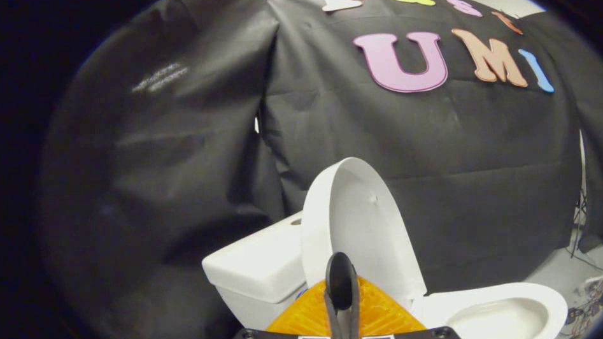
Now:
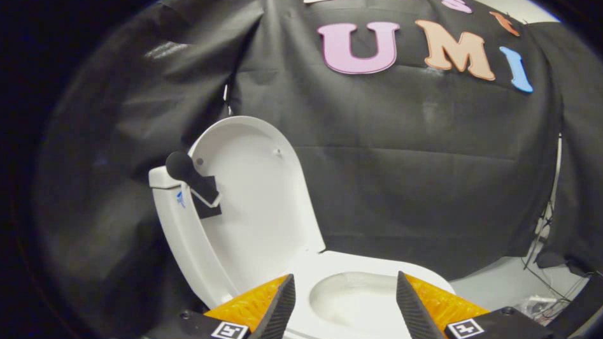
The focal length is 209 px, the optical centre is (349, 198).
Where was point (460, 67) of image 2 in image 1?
[502, 77]
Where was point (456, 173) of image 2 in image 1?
[518, 185]
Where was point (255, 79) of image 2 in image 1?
[292, 104]
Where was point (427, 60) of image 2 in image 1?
[477, 72]
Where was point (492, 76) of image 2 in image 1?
[525, 82]
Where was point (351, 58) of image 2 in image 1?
[403, 74]
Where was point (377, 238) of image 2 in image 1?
[457, 265]
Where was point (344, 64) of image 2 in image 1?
[396, 81]
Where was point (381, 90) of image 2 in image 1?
[440, 108]
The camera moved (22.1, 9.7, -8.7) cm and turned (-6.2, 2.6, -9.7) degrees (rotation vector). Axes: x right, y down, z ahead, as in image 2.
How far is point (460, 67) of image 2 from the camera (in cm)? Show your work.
In image 1: (502, 77)
Lens distortion: too large to triangulate
Depth by eye ≈ 57.8 cm
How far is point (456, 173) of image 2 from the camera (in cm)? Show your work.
In image 1: (518, 185)
Lens distortion: too large to triangulate
Depth by eye ≈ 72.5 cm
